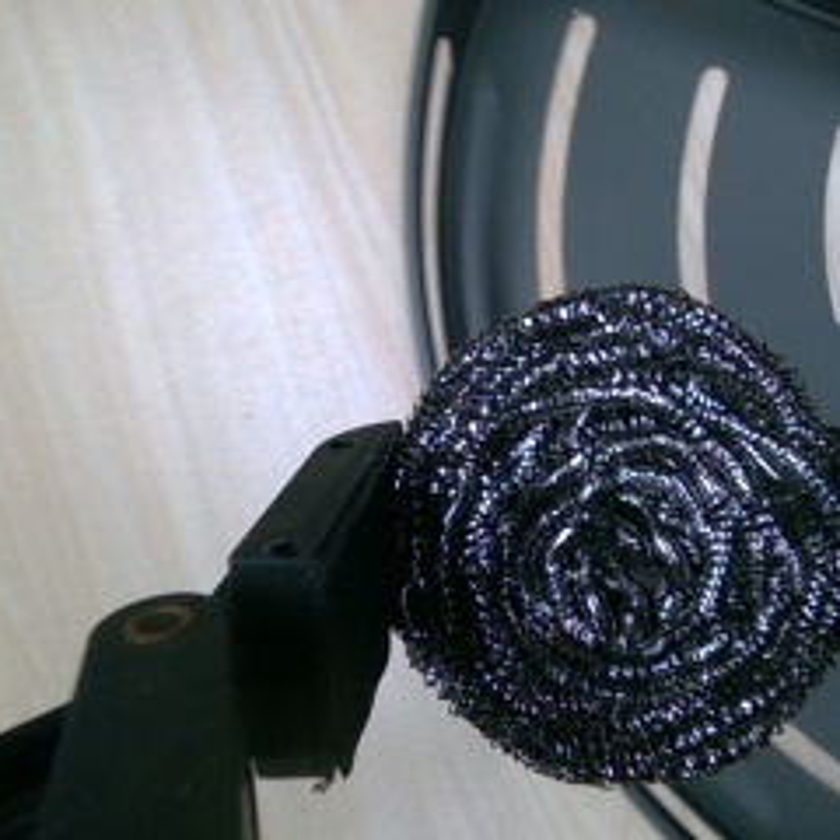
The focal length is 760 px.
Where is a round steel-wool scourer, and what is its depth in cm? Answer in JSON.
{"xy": [631, 519], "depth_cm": 7.2}
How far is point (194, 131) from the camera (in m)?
0.230
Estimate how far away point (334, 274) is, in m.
0.226
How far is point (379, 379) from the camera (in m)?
0.225
